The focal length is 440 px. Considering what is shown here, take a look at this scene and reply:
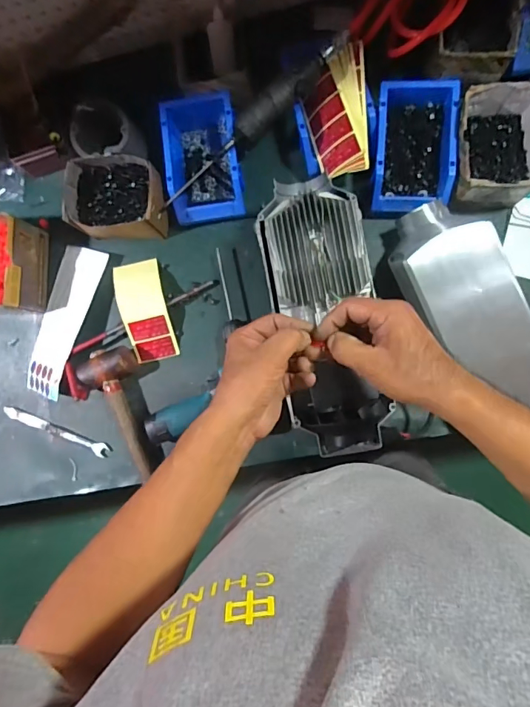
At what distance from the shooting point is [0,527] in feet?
5.257

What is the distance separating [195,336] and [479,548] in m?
0.582

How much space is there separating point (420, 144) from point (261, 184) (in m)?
0.263

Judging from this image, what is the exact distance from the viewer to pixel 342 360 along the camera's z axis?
0.400 m

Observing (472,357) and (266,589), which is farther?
(472,357)

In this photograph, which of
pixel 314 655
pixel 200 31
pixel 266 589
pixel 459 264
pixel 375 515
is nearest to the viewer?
pixel 314 655

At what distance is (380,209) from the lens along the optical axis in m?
0.692

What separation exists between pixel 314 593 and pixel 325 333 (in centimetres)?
23.6

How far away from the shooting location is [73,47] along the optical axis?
69.7 centimetres

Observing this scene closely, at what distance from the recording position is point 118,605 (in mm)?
342

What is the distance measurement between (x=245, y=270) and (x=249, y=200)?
0.119m

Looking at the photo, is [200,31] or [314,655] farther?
[200,31]

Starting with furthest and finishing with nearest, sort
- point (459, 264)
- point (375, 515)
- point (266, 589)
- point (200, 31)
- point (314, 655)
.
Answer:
point (200, 31)
point (459, 264)
point (375, 515)
point (266, 589)
point (314, 655)

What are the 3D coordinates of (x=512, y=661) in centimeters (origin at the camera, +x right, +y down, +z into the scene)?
(9.8, 12.2, 17.4)

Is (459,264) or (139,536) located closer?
(139,536)

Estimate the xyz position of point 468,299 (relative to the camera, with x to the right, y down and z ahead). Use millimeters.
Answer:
(287, -76, 621)

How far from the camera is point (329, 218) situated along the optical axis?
557 mm

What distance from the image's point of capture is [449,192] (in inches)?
26.00

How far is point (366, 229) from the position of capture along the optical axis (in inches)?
28.35

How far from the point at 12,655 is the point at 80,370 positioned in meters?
0.510

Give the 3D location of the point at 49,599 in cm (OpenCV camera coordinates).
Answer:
(-16.7, 19.1, 34.2)

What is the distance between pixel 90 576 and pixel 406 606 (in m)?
0.249

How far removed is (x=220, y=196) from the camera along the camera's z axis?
0.762m
